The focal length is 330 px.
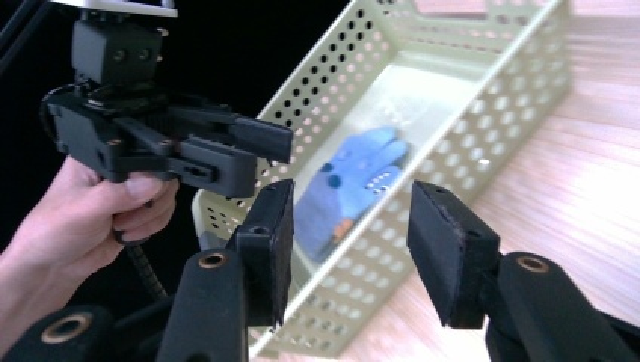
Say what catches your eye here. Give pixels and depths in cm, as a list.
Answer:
- blue glove [349,187]: 28.8 cm

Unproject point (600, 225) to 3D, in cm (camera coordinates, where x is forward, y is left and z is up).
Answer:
(18.0, -15.5, -2.5)

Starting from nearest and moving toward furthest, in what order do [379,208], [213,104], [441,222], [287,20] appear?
1. [441,222]
2. [379,208]
3. [213,104]
4. [287,20]

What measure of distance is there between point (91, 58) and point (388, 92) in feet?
0.875

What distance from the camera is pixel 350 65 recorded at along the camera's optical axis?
364mm

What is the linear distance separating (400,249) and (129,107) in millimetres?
192

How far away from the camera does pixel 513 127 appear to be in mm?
215

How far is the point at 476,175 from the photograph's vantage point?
0.718ft

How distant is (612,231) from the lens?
6.91 inches

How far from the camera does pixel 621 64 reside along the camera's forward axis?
0.214 metres

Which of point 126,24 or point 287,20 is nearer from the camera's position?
point 126,24

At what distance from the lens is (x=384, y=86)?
36.7cm

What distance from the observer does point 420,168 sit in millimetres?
185

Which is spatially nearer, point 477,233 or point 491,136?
point 477,233

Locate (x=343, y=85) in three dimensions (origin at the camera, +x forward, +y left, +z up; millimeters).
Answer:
(367, -27, 107)

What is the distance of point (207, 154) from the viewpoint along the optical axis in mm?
162

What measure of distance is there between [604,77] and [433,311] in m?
0.192

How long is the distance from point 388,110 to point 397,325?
0.208 meters
